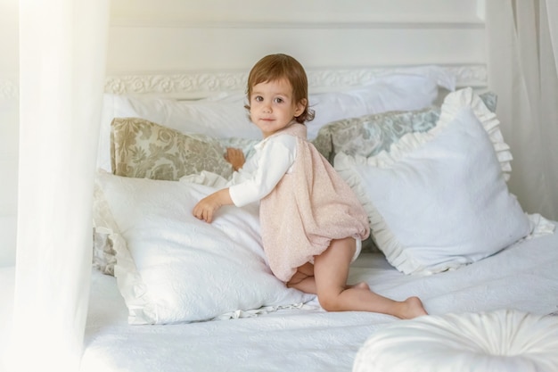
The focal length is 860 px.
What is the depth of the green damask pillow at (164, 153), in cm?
215.8
